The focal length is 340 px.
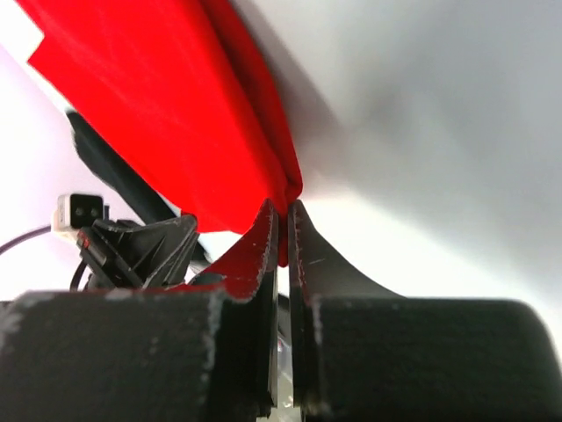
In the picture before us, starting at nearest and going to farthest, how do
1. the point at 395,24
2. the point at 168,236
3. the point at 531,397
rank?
the point at 531,397 → the point at 395,24 → the point at 168,236

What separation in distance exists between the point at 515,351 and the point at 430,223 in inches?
4.58

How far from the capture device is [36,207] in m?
0.661

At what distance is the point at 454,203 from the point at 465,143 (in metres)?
0.026

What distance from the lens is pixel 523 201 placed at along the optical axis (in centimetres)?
11.1

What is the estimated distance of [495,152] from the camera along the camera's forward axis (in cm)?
10.8

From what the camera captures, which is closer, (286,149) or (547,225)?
(547,225)

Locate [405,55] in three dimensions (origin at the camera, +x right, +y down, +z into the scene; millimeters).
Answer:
(39, -53, 110)

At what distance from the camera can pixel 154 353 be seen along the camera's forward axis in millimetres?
35

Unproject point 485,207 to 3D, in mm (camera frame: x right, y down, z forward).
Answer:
(71, -4, 122)

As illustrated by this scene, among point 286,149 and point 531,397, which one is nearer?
point 531,397

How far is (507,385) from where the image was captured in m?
0.032

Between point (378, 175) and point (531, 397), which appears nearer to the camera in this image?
point (531, 397)

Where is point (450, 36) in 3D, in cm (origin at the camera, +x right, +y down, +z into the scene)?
(4.8, -5.3, 9.8)

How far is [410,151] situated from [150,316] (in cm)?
11.7

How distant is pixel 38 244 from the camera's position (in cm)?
65.4

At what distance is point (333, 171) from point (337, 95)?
3.9cm

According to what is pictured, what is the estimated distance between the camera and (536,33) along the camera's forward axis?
0.279 feet

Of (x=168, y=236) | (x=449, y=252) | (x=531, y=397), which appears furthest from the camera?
(x=168, y=236)

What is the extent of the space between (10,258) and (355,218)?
2.353 feet

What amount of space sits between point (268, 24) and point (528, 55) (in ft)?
0.314

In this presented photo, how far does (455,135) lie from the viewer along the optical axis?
0.375 ft

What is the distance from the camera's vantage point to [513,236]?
12.0 centimetres
